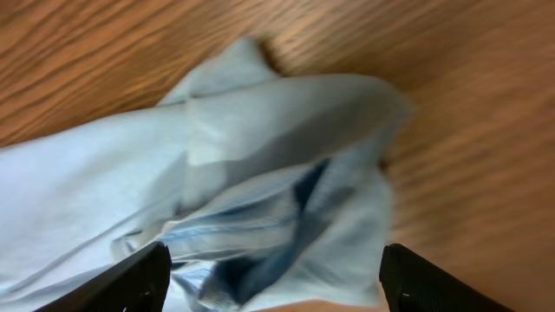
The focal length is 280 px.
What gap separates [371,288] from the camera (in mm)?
157

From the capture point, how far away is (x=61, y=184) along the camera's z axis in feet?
0.63

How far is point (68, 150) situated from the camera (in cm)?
17.9

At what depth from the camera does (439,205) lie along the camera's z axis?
6.04 inches

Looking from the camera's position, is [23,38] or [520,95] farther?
[23,38]

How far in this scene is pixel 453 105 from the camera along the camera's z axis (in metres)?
0.14

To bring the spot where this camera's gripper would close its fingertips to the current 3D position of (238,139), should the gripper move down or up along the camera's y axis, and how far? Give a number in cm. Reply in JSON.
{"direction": "up", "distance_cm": 4.3}

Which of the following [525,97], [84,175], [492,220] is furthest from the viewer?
[84,175]

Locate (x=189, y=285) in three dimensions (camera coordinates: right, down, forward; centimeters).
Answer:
(-5.2, 7.9, 17.0)

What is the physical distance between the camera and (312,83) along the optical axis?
0.14 m

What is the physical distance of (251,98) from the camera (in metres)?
0.14

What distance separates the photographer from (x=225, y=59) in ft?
0.47

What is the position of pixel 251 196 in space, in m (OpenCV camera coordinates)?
(-0.012, 0.020, 0.137)

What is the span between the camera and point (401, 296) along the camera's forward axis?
0.08 metres

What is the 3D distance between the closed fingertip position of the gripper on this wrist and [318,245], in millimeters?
55

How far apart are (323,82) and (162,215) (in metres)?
0.13

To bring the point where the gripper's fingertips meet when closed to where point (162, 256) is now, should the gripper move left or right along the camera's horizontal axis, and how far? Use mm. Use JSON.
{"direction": "left", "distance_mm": 37}

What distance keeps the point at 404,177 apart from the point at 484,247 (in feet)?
0.21

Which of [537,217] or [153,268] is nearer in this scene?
[153,268]

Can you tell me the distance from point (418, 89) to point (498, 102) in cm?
3.6

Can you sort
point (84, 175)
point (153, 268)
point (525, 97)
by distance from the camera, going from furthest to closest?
point (84, 175), point (525, 97), point (153, 268)

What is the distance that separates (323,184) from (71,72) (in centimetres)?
16.2

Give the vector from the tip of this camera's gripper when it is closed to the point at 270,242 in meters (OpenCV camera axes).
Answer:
(-0.002, 0.010, 0.049)

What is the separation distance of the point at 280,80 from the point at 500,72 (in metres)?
0.10

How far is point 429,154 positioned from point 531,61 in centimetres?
5.7

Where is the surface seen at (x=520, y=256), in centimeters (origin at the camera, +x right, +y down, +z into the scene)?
(13.7, 5.6, 15.5)
